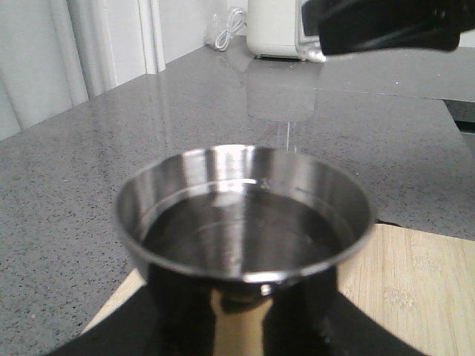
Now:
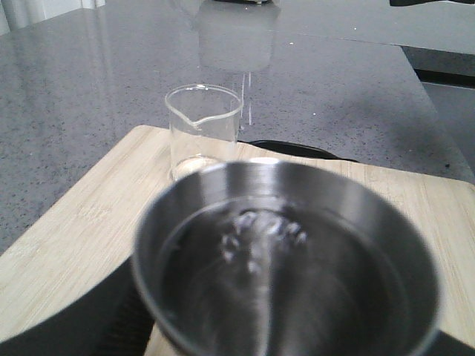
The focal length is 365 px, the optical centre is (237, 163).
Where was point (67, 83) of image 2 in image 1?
[138, 147]
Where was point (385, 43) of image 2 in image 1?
[427, 97]
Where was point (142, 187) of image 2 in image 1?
hidden
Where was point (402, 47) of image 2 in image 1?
[445, 101]
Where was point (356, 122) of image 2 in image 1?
[398, 182]
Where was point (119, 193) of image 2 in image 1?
hidden
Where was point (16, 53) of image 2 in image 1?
[95, 119]
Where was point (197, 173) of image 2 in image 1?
moved
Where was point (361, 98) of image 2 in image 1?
[403, 157]
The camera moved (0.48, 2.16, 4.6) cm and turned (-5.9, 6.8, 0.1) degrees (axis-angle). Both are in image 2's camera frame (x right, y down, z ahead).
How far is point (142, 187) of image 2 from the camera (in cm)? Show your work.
In image 1: hidden, so can't triangulate
Depth: about 25.3 cm
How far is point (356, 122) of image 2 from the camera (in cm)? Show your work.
In image 1: (398, 182)
Lens distortion: small
Corrected for the turn = (398, 182) rotated by (5.9, -6.8, -0.1) degrees = (349, 144)
Disparity in y = 144 - 122 = 22 px
Pixels from centre = 144 - 163 = -19 px
Depth = (focal length * move down - pixels from centre * move ahead) / disparity = (365 * 2.16 - (-19) * 4.6) / 22 = (788.4 - (-87.4)) / 22 = 875.8 / 22 = 39.8 cm
